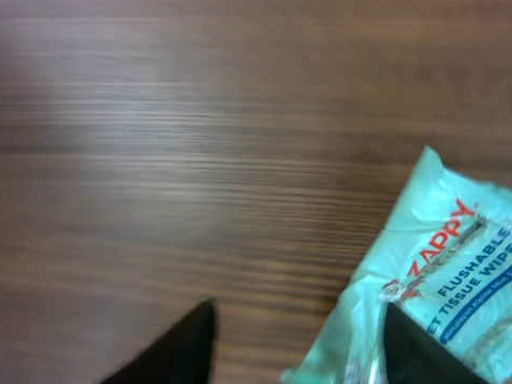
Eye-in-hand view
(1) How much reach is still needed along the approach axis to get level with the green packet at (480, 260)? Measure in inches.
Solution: 1.9 inches.
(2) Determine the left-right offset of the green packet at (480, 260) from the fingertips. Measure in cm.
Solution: Right: 7.7 centimetres.
